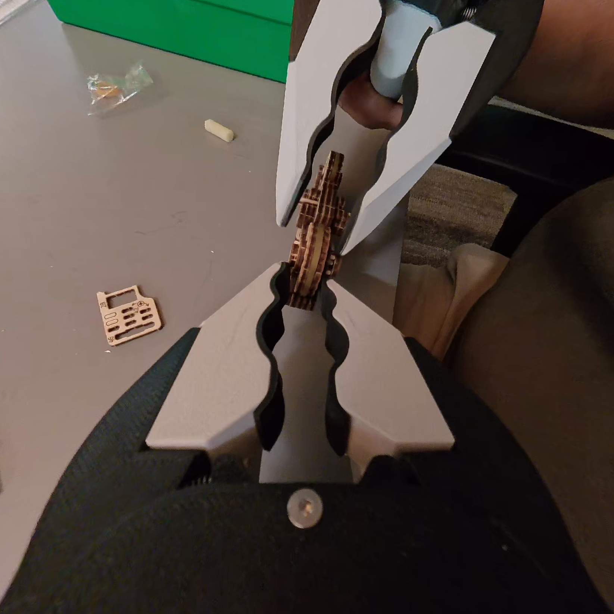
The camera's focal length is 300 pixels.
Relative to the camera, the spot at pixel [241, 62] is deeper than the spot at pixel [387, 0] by 17.1 centimetres.
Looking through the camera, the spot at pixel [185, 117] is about 27.1 centimetres away.
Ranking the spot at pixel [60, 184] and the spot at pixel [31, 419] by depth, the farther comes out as the spot at pixel [60, 184].
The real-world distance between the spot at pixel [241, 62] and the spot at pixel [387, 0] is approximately 22.8 centimetres.
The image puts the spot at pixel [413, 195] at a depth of 130.3 centimetres.
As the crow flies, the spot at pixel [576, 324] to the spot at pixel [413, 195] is 129.0 centimetres.
